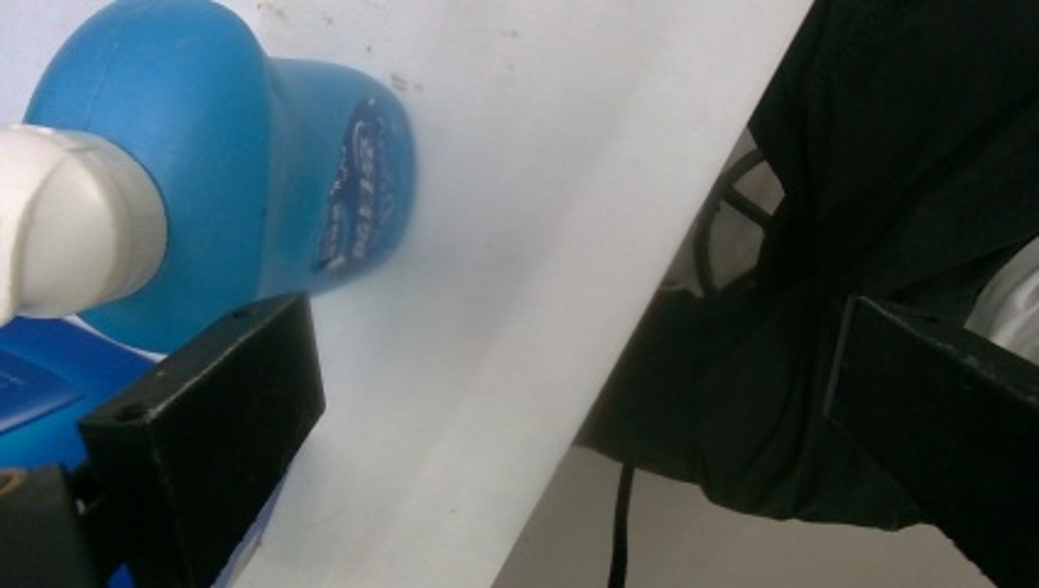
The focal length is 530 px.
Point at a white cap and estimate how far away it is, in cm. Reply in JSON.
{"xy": [67, 226], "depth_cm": 8.7}
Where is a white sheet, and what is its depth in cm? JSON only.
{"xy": [528, 221], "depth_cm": 27.5}
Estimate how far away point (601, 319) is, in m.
0.29
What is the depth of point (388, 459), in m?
0.31
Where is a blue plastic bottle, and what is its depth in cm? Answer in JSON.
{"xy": [256, 184], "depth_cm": 12.0}
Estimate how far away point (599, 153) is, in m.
0.27
